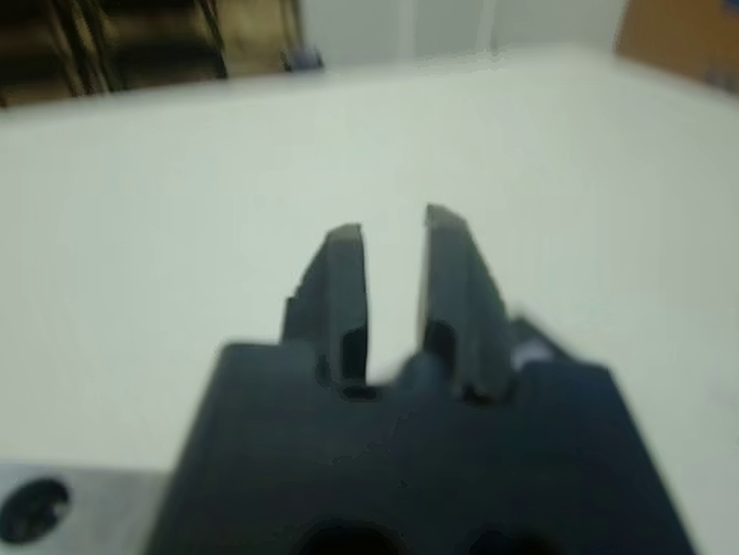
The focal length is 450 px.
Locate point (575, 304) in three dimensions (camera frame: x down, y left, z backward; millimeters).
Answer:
(18, -136, -293)

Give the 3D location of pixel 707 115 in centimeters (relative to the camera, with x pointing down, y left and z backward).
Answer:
(-22.6, -47.1, -60.3)

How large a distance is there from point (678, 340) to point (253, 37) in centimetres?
261.8

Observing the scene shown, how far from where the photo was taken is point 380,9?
249.4 cm

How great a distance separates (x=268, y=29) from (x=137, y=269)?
2480 mm

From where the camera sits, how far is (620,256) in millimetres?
334

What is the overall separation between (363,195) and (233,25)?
238.2 centimetres

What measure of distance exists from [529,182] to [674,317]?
0.194 m

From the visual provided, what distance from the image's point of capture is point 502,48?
8.675ft

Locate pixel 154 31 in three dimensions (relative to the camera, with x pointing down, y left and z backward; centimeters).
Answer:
(-114.3, 99.5, -209.9)

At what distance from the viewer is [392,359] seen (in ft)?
0.840

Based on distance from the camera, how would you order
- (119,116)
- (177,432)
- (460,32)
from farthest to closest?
(460,32) → (119,116) → (177,432)

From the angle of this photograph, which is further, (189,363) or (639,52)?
(639,52)

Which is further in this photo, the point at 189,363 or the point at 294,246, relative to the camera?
the point at 294,246

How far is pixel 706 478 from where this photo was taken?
200mm

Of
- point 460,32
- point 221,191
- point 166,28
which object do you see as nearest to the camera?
point 221,191

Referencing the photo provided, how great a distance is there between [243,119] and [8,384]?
40.2cm

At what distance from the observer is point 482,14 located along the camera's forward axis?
2.665m

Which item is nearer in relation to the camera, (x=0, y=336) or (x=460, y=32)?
(x=0, y=336)

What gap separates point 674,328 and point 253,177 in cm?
36.2

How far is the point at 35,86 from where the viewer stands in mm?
1911

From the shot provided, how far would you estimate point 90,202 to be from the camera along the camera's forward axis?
1.280 ft

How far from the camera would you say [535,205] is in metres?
0.396
